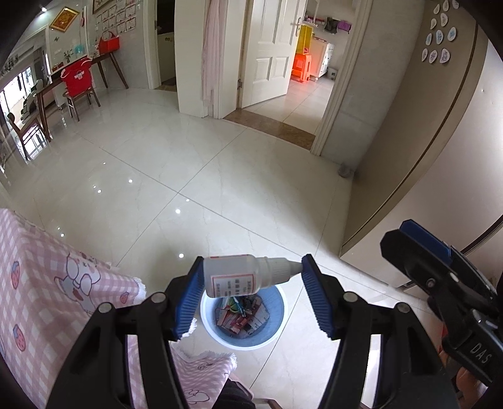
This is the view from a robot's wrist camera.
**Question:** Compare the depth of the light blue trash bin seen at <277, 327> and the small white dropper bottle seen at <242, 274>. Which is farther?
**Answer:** light blue trash bin

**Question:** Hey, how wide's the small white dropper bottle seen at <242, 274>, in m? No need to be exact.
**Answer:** 0.02

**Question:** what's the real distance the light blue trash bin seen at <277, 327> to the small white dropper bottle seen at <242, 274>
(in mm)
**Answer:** 524

